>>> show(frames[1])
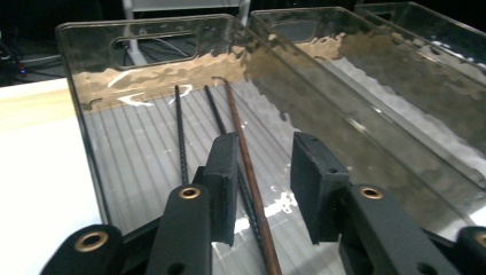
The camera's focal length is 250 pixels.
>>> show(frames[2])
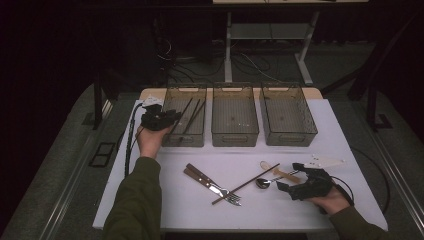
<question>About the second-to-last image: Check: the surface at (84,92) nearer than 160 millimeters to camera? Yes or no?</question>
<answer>no</answer>
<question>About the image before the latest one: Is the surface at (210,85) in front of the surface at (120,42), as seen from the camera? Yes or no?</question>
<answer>no</answer>
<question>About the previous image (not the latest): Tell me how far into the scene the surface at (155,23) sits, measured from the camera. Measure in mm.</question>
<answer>223 millimeters</answer>
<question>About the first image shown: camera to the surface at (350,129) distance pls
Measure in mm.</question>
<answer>172 millimeters</answer>
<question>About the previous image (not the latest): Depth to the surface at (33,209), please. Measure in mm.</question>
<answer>167 millimeters</answer>
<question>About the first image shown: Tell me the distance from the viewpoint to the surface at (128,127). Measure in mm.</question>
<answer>227 millimeters</answer>
